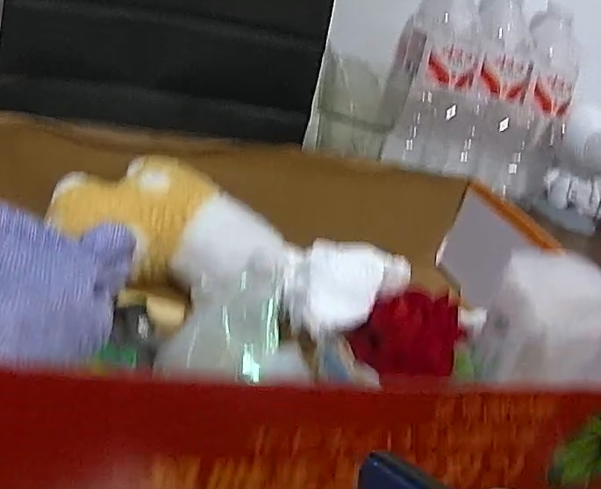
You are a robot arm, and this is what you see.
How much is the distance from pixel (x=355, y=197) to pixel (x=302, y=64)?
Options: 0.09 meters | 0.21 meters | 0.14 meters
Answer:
0.14 meters
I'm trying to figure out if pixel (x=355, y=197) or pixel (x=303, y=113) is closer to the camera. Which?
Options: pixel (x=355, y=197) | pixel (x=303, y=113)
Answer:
pixel (x=355, y=197)
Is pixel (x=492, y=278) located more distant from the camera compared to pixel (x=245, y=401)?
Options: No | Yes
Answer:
Yes
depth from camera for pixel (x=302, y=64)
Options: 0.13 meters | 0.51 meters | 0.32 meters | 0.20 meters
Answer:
0.51 meters
